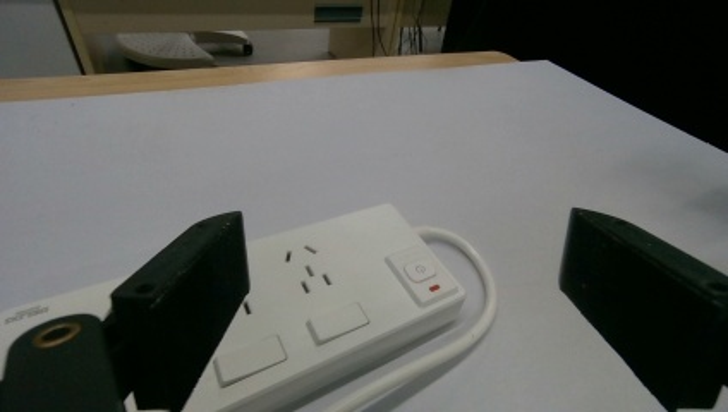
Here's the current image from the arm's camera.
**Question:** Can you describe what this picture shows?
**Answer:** A white power strip with sockets and switches lies on a pale tabletop, with two black gripper fingers in the foreground.

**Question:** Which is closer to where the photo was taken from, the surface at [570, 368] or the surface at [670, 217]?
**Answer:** the surface at [570, 368]

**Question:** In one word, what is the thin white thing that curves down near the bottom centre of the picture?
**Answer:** Cable

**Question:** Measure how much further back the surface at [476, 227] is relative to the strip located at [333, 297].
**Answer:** ~0.095 m

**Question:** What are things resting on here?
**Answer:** A pale tabletop

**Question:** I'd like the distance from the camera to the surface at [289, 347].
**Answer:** ~0.175 m

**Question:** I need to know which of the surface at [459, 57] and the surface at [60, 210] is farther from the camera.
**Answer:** the surface at [459, 57]

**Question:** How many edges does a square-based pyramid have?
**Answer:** Eight edges

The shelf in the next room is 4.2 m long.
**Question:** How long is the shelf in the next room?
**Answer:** The shelf is 4.2 m long.

